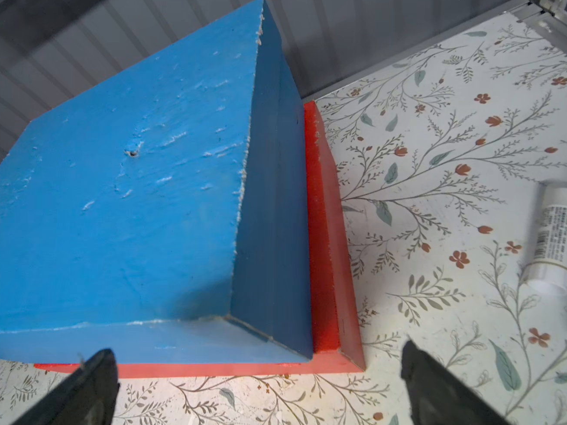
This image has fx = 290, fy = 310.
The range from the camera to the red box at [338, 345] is 19.7 cm.
